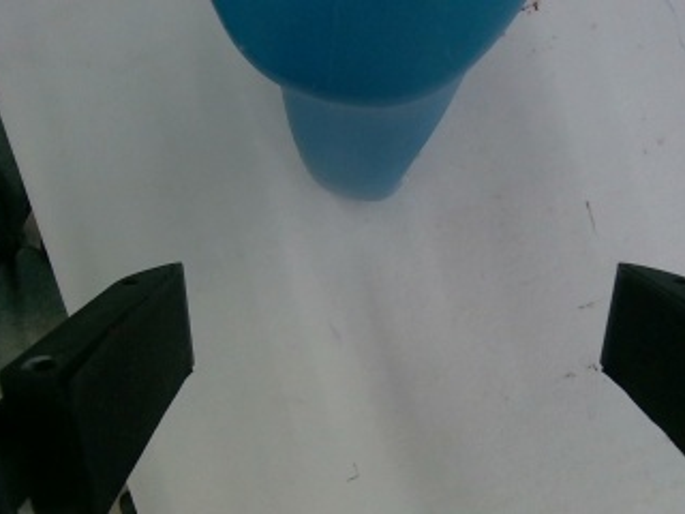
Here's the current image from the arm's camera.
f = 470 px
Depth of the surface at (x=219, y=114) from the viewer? Around 21.1 cm.
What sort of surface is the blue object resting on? The blue object is on a white surface with a few marks on it.
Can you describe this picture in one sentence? A blue, tapered plastic object stands on a scuffed white surface, with two dark gripper fingers reaching in from the left and right edges.
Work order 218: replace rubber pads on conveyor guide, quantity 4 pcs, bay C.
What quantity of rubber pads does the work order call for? The work order calls for 4 pcs.
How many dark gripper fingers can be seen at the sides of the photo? There are two dark gripper fingers.
